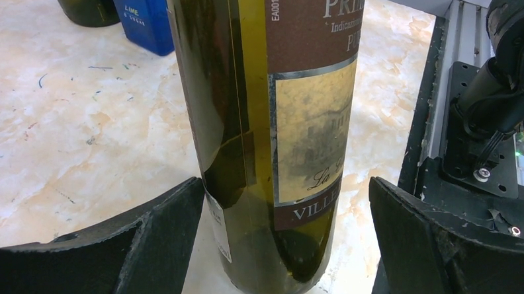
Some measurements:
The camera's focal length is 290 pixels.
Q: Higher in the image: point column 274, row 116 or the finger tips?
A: point column 274, row 116
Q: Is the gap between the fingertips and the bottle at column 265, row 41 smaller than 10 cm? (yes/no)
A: yes
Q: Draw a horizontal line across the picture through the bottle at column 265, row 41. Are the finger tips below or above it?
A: below
